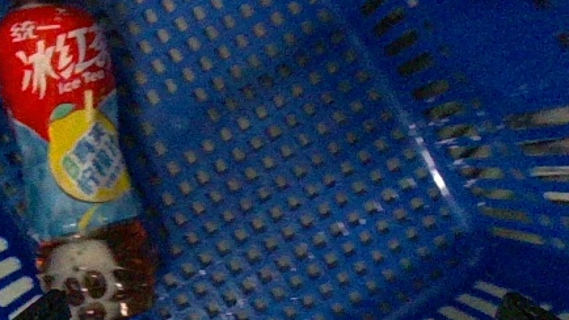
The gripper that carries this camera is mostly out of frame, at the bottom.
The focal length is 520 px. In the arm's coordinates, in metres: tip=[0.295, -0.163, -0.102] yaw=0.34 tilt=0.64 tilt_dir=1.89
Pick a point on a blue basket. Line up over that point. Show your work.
Blue basket: at (549, 70)
Spot straight below the gripper: (240, 269)
Gap right in the picture ≈ 0.127 m
Gap up in the picture ≈ 0.090 m
Picture right, in the arm's axes = (cos(yaw), sin(yaw)) = (cos(0.34), sin(0.34)) = (0.943, 0.333)
Picture up, in the arm's axes = (-sin(yaw), cos(yaw)) = (-0.333, 0.943)
Move = gap right × picture right + gap up × picture up = 0.127 × (0.943, 0.333) + 0.090 × (-0.333, 0.943) = (0.090, 0.127) m
Target = tip + move = (0.295, -0.163) + (0.090, 0.127) = (0.385, -0.036) m
Length of the move = √(0.090² + 0.127²) = 0.156 m
Lined up before the move (within 0.02 m)? 0.156 ≥ 0.02, so no
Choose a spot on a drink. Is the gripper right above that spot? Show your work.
Drink: at (71, 148)
Spot straight below the gripper: (240, 269)
Gap right in the picture ≈ -0.092 m
Gap up in the picture ≈ 0.066 m
Picture right, in the arm's axes = (cos(yaw), sin(yaw)) = (cos(0.34), sin(0.34)) = (0.943, 0.333)
Picture up, in the arm's axes = (-sin(yaw), cos(yaw)) = (-0.333, 0.943)
Move = gap right × picture right + gap up × picture up = -0.092 × (0.943, 0.333) + 0.066 × (-0.333, 0.943) = (-0.109, 0.032) m
Target = tip + move = (0.295, -0.163) + (-0.109, 0.032) = (0.186, -0.131) m
Length of the move = √((-0.109)² + 0.032²) = 0.114 m
Lined up (within 0.02 m)? 0.114 ≥ 0.02, so no
